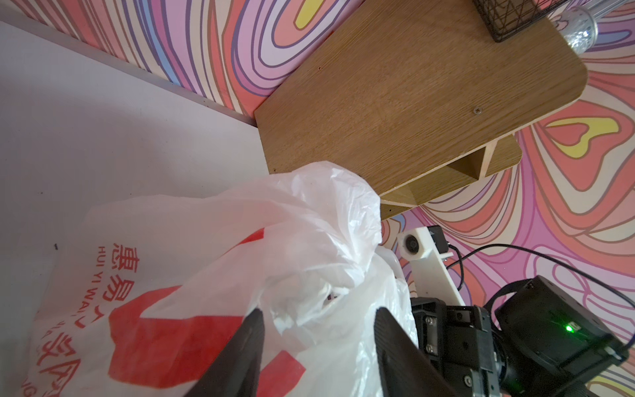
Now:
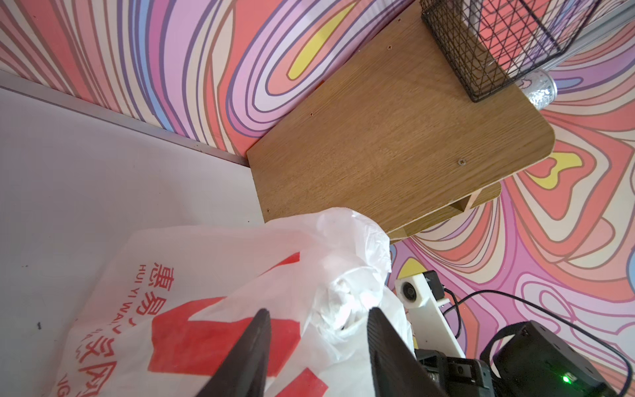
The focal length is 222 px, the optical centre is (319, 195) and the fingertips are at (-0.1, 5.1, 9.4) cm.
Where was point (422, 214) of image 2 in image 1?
[431, 168]
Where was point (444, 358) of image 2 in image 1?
[443, 305]
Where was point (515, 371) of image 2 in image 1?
[516, 321]
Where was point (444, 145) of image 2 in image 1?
[459, 93]
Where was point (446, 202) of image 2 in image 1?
[457, 155]
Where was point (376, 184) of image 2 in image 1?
[384, 139]
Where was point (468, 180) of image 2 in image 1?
[483, 130]
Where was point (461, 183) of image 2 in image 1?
[475, 134]
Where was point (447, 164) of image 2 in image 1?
[462, 114]
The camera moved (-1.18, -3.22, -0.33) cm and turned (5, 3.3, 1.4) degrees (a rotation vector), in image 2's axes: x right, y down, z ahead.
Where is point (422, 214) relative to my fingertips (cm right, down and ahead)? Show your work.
Same point in image 1: (431, 168)
Lens distortion: small, but non-square pixels can throw off triangulation
Depth by eye ≈ 28.3 cm
Right of the camera = (x - centre x) · depth / focal length = (422 - 319) · 28.3 / 222 = 13.1 cm
Down from the camera = (y - centre y) · depth / focal length = (214 - 195) · 28.3 / 222 = 2.4 cm
From the fingertips = (right, down, depth) - fingertips = (13.1, 2.4, 28.3) - (-0.1, 5.1, 9.4) = (13.2, -2.7, 18.9) cm
Between the fingers? no
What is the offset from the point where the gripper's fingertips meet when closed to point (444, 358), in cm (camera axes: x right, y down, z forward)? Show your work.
Same point in image 1: (443, 305)
Lens distortion: small, but non-square pixels can throw off triangulation
Depth by eye ≈ 21.4 cm
Right of the camera ≈ 12.0 cm
Down from the camera ≈ 14.7 cm
From the fingertips = (right, down, depth) - fingertips = (12.0, 14.7, 21.4) - (-0.1, 5.1, 9.4) = (12.1, 9.6, 12.0) cm
Between the fingers? no
